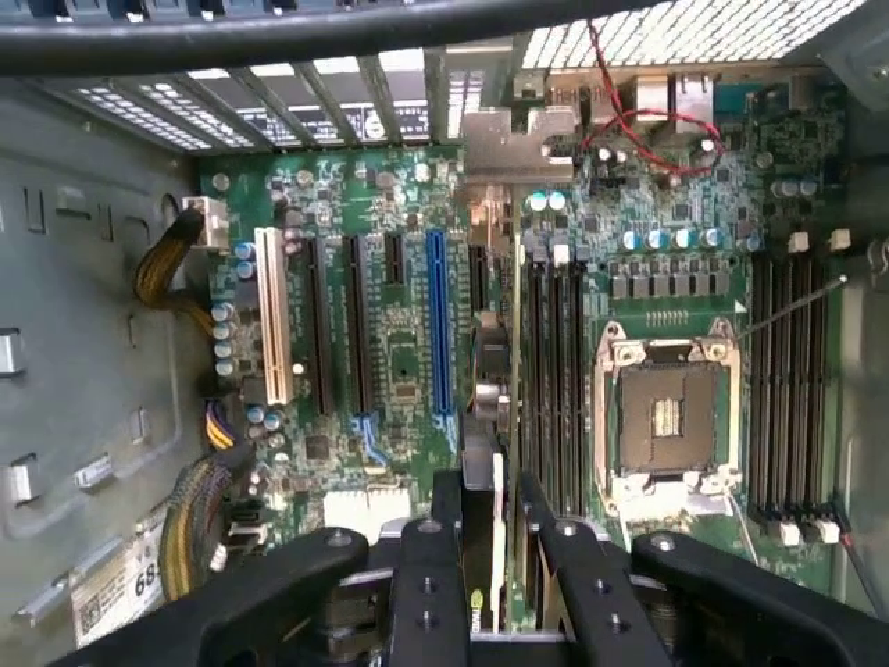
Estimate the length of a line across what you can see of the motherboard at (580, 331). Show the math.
Real size ≈ 31.7 cm
Opposite edges: (215, 321), (837, 339)
Apparent size = √((837 - 215)² + (339 - 321)²) = 622 px
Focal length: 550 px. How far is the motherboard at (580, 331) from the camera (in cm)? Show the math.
Depth = focal length · real size / apparent size = 550 · 31.7 / 622 = 28.0 cm
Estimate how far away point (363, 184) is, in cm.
27.1
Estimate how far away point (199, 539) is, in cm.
20.7
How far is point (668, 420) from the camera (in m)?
0.281
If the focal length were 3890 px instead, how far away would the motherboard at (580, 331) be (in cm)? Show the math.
Depth = focal length · real size / apparent size = 3890 · 31.7 / 622 = 198.3 cm
